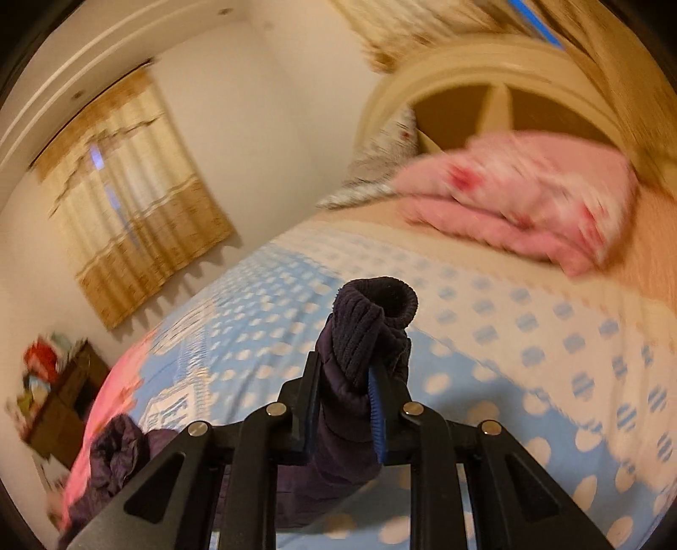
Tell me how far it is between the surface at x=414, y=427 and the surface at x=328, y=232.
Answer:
96.7 centimetres
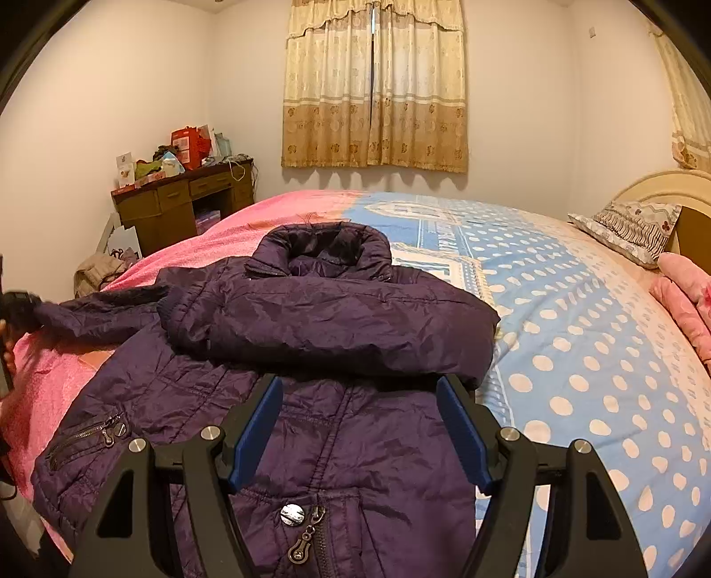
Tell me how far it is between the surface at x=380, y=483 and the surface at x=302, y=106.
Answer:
236.4 centimetres
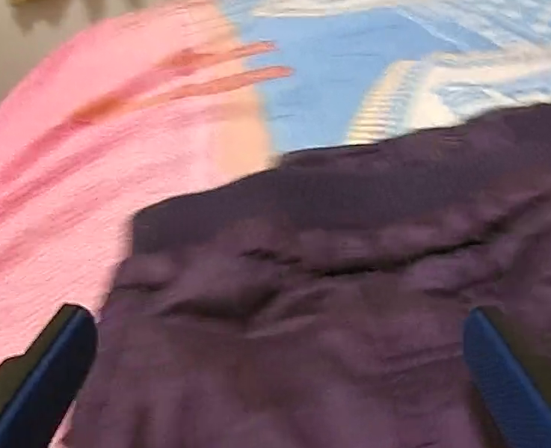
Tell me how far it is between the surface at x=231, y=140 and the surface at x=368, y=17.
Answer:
38.4 centimetres
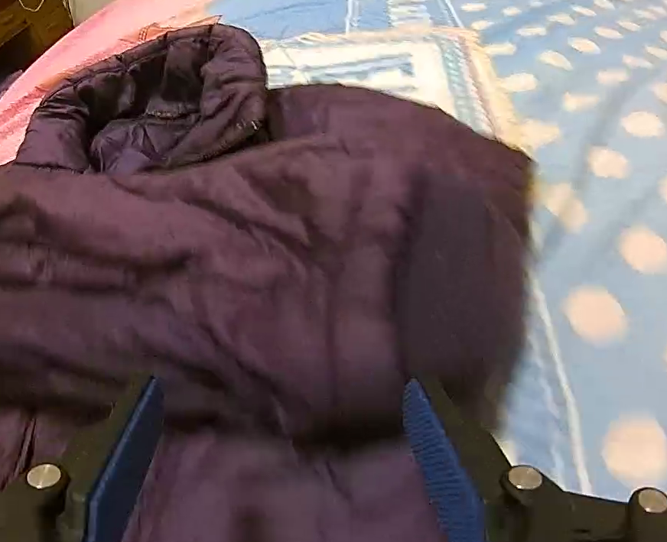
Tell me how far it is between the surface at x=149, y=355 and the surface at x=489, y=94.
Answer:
29.9 centimetres
